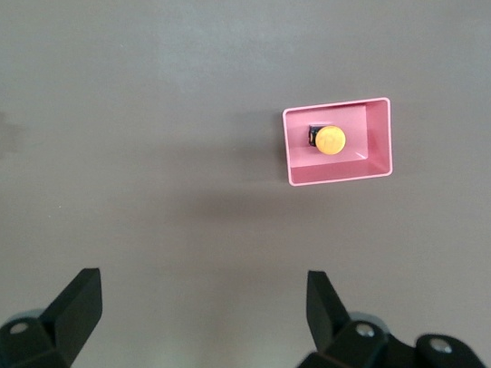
Q1. Please give the horizontal and the vertical move that line up the jaws with the yellow button at (x=330, y=140). Round it. Don't use digits.
A1. Right: fifteen centimetres, then up: four centimetres.

Q2. How far forward, along the gripper's axis, is the yellow button at (x=330, y=140) from the tips of the jaws? Round it. Don't use digits.
A2. Thirty-one centimetres.

